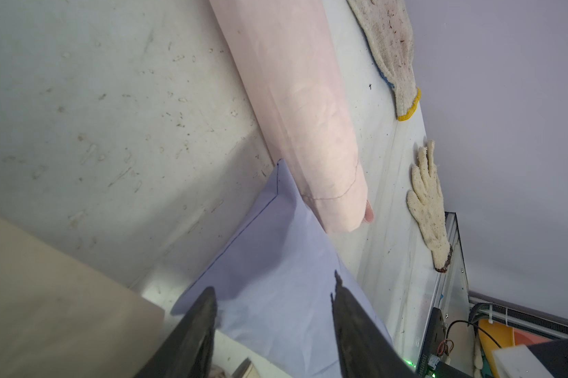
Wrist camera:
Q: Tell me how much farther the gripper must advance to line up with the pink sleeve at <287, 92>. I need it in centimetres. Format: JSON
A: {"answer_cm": 5.4}
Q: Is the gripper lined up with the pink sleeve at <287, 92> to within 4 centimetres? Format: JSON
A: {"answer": false}
